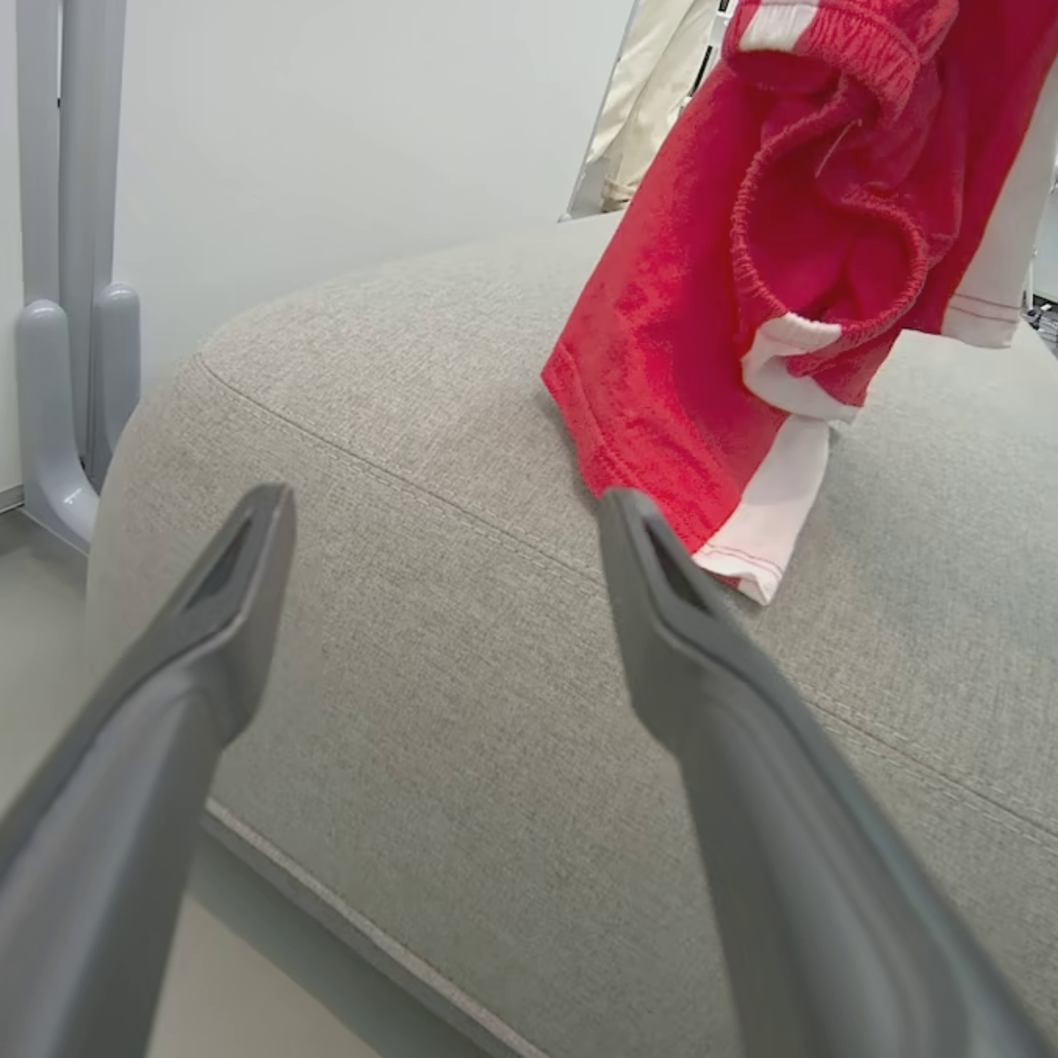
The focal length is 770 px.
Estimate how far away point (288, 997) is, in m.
0.42
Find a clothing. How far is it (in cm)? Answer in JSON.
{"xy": [669, 30], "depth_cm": 235.6}
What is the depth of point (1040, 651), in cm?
26.7
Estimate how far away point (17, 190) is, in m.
0.51
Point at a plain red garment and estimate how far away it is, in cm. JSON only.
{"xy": [802, 230], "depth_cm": 27.1}
